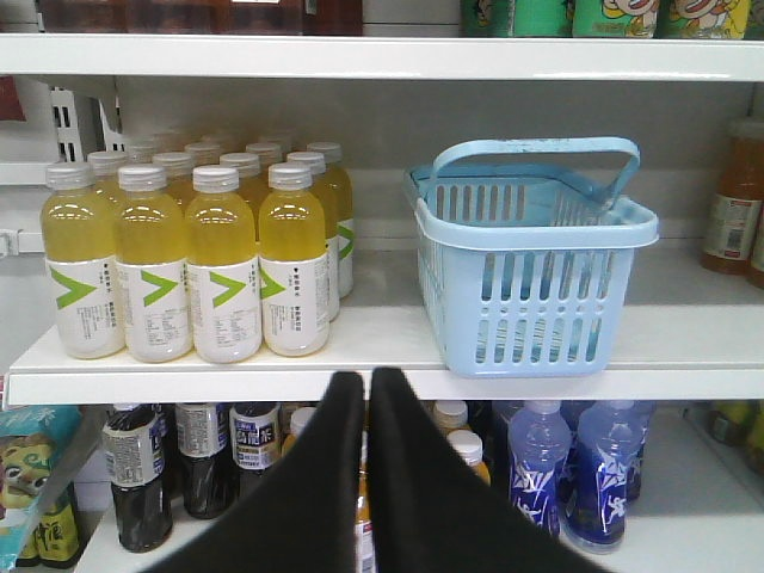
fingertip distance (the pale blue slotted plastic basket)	374 mm
